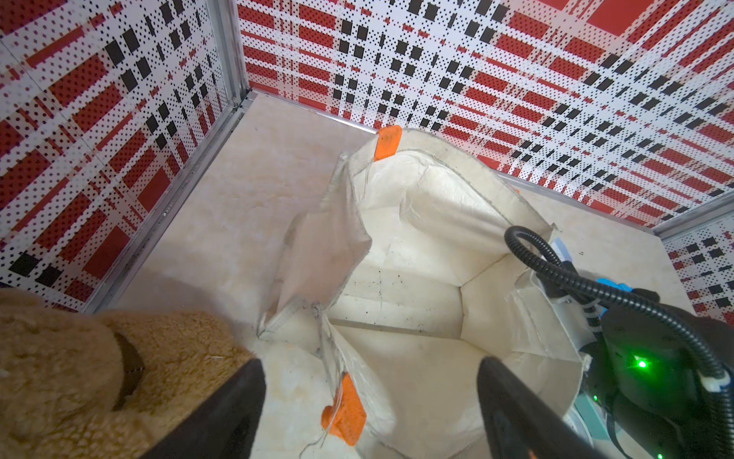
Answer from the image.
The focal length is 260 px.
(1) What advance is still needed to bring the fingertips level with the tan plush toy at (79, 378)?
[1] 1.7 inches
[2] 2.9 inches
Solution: 1
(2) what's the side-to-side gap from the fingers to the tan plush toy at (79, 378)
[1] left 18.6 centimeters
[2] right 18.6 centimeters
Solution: 1
